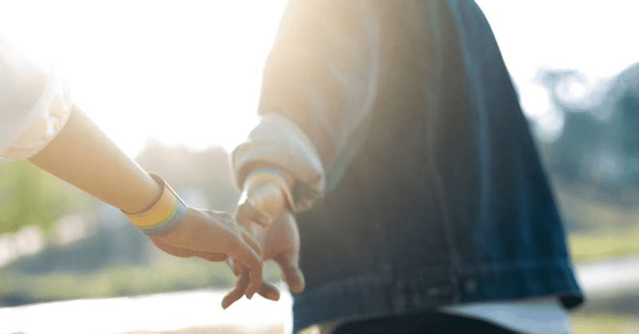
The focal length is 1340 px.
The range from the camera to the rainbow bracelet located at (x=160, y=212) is 65.1 inches.
